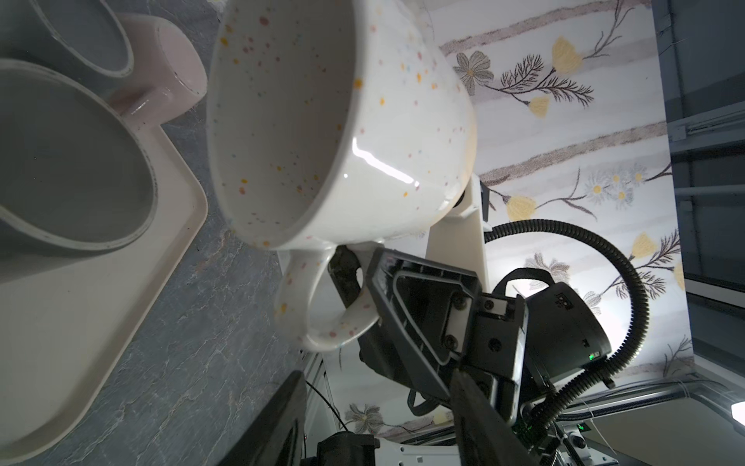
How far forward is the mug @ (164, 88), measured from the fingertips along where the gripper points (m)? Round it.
0.16 metres forward.
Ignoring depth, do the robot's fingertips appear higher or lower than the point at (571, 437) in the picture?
Higher.
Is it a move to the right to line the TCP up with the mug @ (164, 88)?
Nope
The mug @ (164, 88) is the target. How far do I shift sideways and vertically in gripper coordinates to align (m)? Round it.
0.17 metres left and 0.09 metres up.
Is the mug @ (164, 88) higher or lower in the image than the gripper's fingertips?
Higher.
